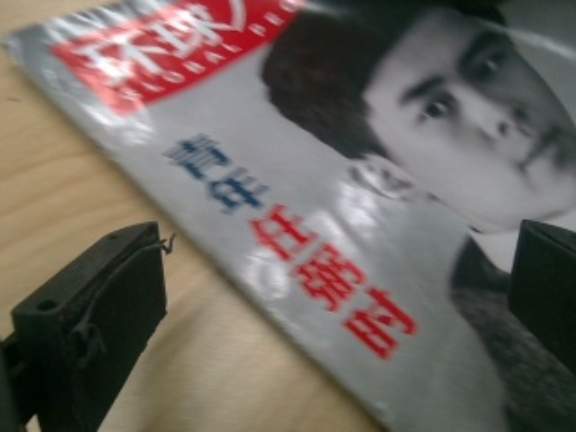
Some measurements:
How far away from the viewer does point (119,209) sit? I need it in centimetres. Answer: Point (119,209) sits about 12.8 centimetres away.
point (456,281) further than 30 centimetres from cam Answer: Nope
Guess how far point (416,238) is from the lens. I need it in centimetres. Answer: The depth is 12.5 centimetres.
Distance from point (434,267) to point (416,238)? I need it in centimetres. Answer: Looks like 1.1 centimetres.
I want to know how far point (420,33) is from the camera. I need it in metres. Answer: I'd say 0.185 metres.
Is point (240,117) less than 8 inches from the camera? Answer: Yep
